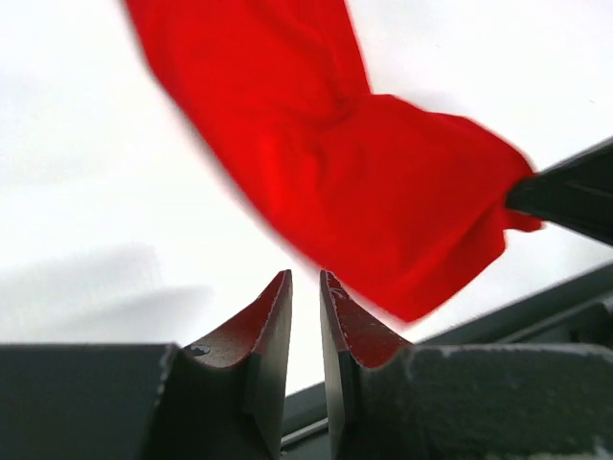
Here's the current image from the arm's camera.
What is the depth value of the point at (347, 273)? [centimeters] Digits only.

28.3

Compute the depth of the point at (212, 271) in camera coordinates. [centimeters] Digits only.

27.2

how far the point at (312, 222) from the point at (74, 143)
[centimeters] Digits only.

17.3

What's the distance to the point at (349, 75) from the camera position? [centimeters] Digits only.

30.5

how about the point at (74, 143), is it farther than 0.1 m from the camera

yes

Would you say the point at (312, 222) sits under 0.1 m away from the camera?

no

